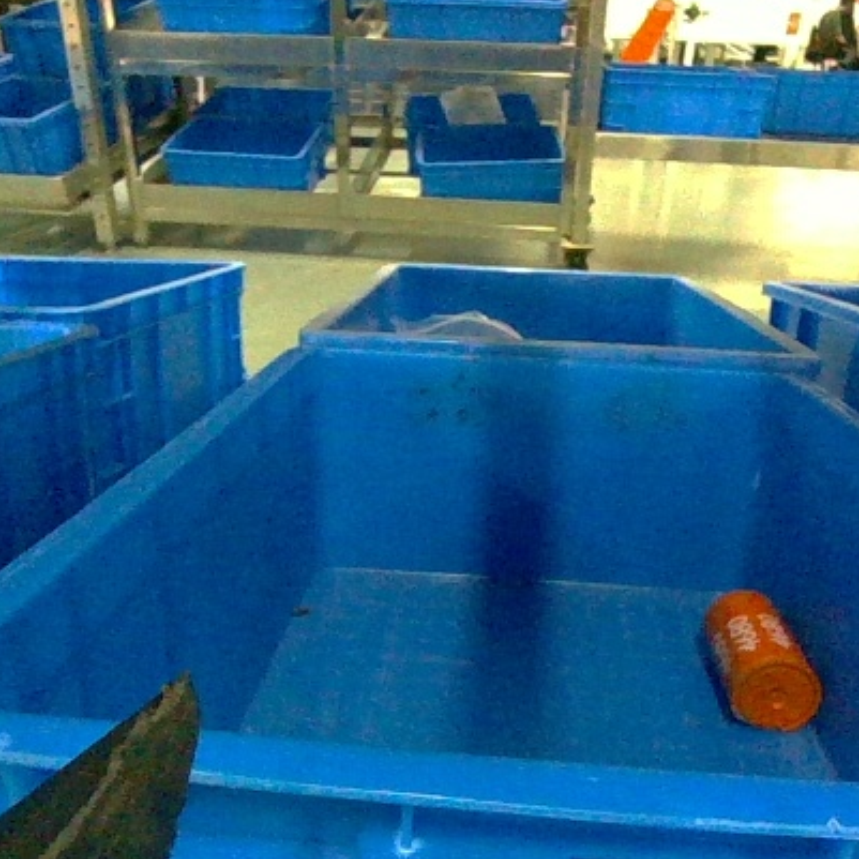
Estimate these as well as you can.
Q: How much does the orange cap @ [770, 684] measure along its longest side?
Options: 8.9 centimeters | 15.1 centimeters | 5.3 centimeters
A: 8.9 centimeters
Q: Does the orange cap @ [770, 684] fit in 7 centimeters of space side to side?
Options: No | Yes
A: Yes
